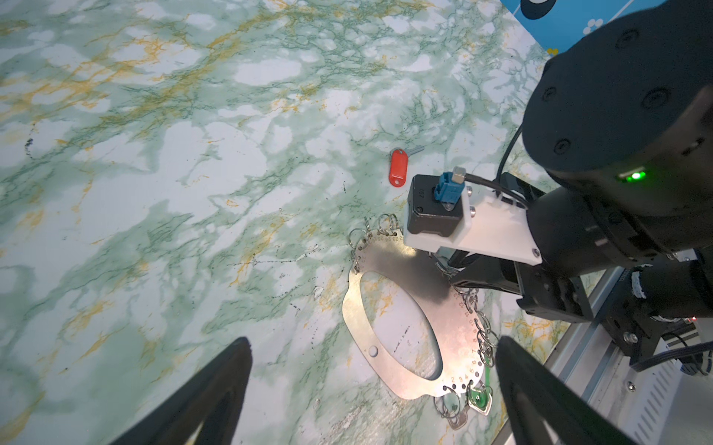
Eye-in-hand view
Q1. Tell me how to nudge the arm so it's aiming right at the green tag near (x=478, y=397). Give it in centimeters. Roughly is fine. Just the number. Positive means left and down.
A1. (-11, 18)

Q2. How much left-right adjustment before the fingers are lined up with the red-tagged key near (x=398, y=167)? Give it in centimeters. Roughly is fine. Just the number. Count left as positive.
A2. -4

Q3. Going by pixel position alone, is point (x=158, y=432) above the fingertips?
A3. no

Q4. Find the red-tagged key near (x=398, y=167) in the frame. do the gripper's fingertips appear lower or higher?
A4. lower

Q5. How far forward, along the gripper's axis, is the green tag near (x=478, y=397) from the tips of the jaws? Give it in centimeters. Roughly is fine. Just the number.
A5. 8

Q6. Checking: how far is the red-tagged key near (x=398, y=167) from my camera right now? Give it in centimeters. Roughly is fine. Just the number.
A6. 31

